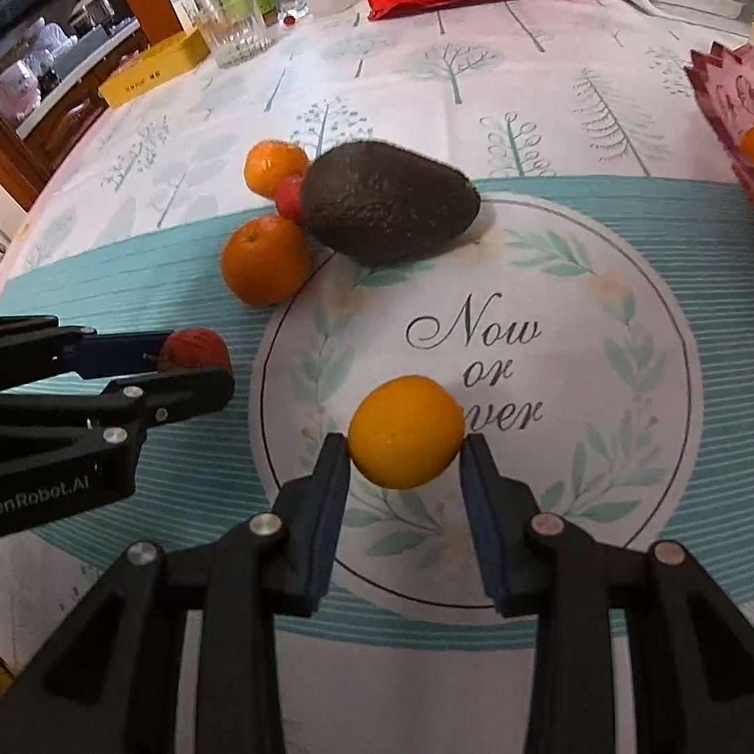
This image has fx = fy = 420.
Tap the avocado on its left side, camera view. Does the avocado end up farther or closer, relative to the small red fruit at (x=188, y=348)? farther
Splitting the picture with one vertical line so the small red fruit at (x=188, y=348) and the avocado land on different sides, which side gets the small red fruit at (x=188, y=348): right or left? left
